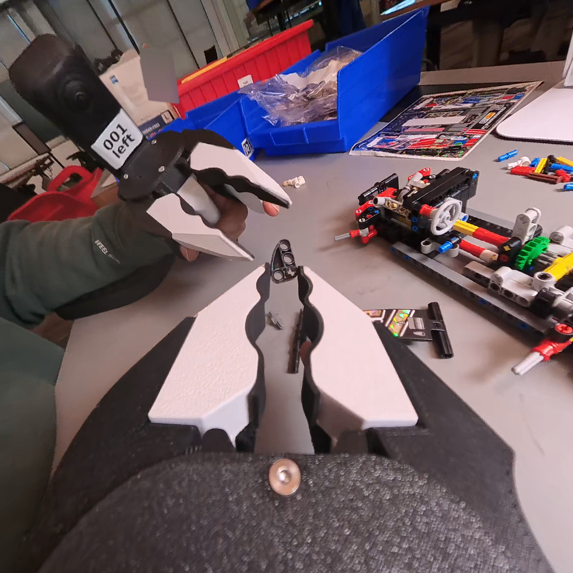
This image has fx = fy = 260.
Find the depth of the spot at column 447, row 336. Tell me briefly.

It's about 163 millimetres away.

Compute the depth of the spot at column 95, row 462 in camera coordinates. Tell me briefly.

Estimated at 54 millimetres.

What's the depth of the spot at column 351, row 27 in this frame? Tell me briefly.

It's roughly 2818 millimetres from the lens.

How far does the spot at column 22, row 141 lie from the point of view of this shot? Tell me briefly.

Looks like 4916 millimetres.

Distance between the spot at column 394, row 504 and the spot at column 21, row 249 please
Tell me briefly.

Around 435 millimetres.

